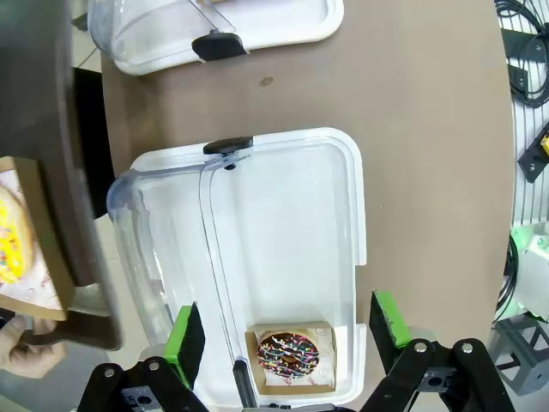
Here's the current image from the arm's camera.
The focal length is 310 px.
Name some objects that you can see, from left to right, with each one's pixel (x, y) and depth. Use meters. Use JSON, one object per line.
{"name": "white tray with clear lid", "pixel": [141, 37], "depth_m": 0.355}
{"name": "white tray with clear lid", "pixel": [272, 230], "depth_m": 0.412}
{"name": "chocolate sprinkle donut", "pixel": [292, 355], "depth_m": 0.421}

